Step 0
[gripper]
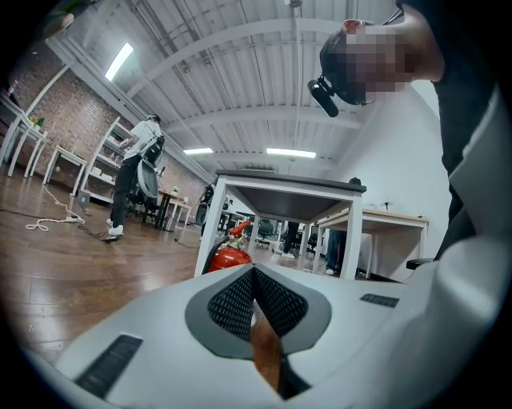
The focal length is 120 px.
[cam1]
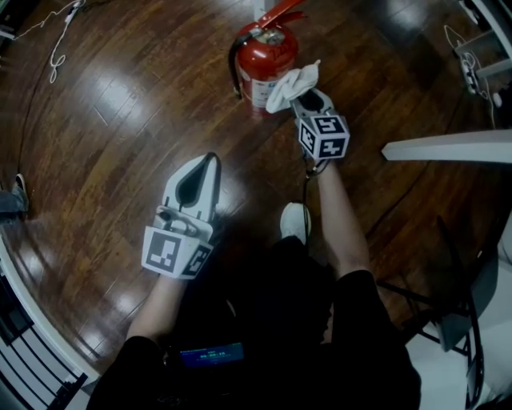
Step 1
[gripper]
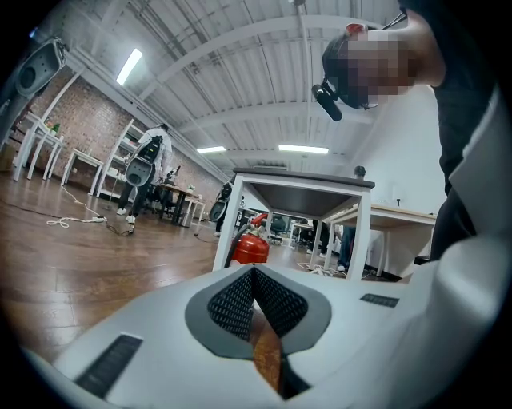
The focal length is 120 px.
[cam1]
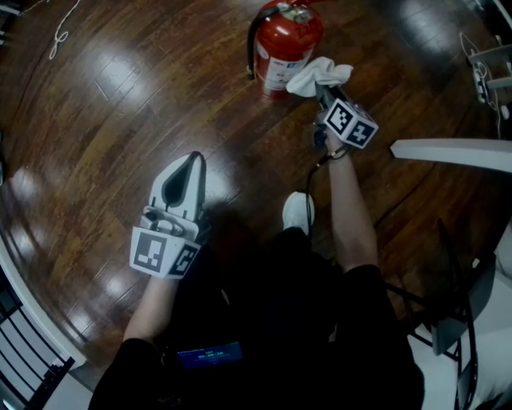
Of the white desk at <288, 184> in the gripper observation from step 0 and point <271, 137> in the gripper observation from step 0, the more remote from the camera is point <271, 137> in the gripper observation from step 0.
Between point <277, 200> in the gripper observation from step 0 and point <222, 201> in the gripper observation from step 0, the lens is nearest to point <222, 201> in the gripper observation from step 0.
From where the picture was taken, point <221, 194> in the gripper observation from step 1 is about 2.47 m away.
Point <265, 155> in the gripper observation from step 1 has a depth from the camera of 3.99 m.
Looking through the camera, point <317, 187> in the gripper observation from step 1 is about 0.58 m away.
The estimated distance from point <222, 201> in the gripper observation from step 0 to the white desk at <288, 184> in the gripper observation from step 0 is 0.36 m.
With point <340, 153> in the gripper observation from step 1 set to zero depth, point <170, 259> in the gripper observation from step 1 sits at -2.28 m.
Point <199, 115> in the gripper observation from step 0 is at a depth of 2.67 m.
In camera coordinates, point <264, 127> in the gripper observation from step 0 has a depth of 2.87 m.
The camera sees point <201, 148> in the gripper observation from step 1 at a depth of 3.67 m.
